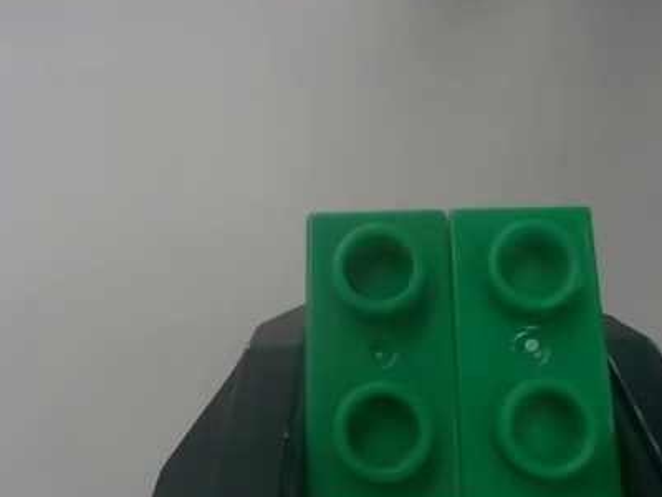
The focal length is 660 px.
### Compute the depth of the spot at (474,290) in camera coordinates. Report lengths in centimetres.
7.3 centimetres

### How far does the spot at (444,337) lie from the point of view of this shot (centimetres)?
7.2 centimetres

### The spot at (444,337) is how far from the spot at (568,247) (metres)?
0.017 metres

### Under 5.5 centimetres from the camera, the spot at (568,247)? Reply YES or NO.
NO

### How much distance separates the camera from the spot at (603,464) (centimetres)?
6.7 centimetres

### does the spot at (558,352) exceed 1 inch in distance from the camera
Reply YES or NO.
YES

